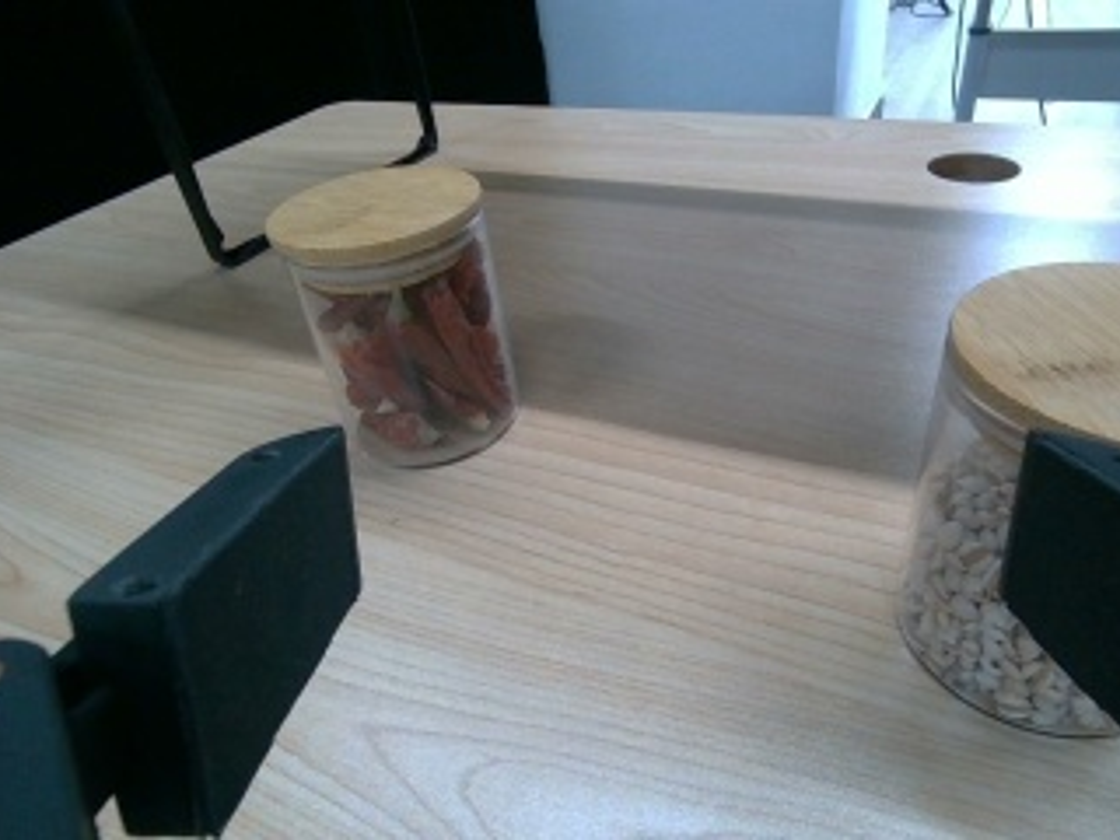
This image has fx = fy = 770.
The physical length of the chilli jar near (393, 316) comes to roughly 0.101m.
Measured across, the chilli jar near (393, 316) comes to 0.061m.
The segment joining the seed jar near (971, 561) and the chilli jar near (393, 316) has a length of 0.173m.
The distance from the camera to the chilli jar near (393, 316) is 0.235m.
